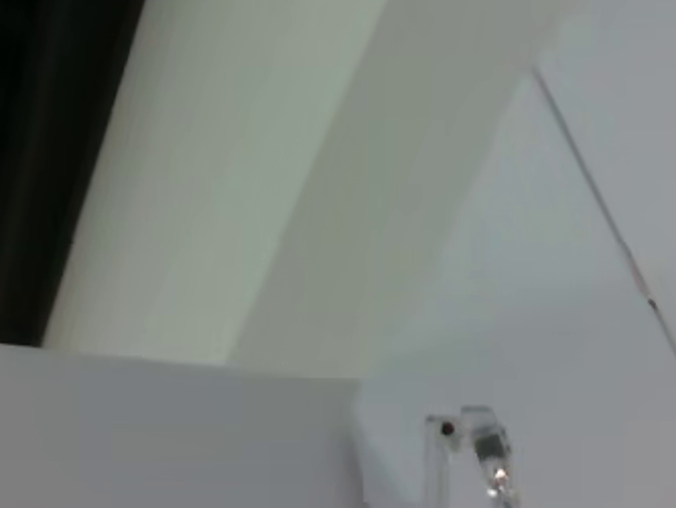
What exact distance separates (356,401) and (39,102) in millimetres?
1523

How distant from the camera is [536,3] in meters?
1.040

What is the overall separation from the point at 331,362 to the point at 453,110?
31.9 cm

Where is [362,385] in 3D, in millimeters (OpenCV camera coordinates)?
(21, 115, 1086)

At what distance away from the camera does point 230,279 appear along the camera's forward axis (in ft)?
5.339

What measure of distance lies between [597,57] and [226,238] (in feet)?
3.150

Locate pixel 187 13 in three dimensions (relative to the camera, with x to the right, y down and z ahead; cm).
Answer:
(-24.4, -39.3, 197.9)

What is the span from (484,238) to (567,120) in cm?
11.8

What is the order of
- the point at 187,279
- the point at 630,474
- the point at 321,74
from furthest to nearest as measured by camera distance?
the point at 187,279, the point at 321,74, the point at 630,474

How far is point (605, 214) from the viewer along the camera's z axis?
2.407 ft

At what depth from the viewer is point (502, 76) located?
1.077m

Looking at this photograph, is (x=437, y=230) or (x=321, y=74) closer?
(x=437, y=230)

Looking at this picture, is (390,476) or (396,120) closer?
(390,476)

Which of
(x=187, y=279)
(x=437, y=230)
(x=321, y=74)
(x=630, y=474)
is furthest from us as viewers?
(x=187, y=279)

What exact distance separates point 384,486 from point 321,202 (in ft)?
1.555

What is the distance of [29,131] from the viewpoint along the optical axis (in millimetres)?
2437

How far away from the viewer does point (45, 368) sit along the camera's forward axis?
99.9 centimetres

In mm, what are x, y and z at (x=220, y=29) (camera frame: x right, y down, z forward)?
(-174, -333, 1806)

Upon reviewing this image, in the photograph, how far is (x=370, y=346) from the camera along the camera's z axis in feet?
4.063

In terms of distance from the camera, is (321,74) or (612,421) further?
(321,74)

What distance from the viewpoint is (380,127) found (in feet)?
4.164

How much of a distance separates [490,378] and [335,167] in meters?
0.553

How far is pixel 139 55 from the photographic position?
7.371 ft
